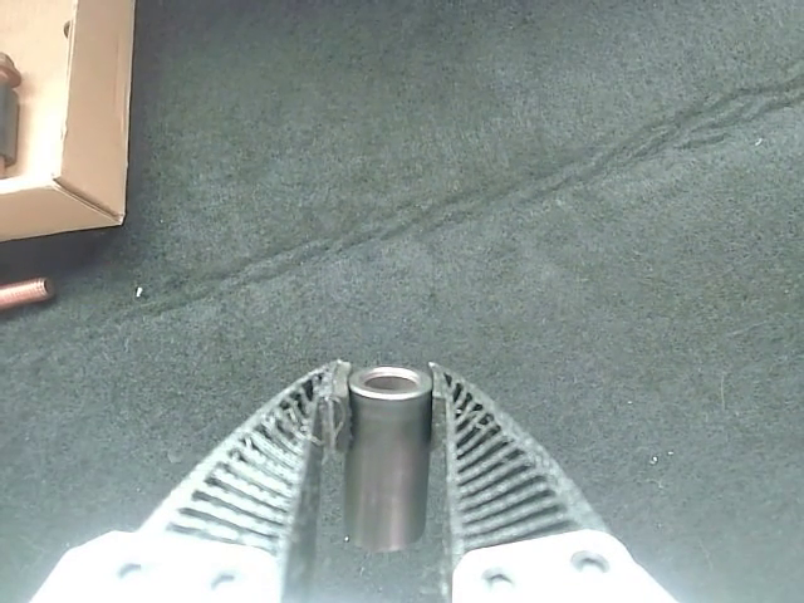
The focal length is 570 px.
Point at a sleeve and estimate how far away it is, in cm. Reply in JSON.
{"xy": [388, 464], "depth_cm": 12.1}
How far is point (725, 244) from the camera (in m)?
0.20
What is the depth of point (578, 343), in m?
0.20
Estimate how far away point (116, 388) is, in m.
0.24
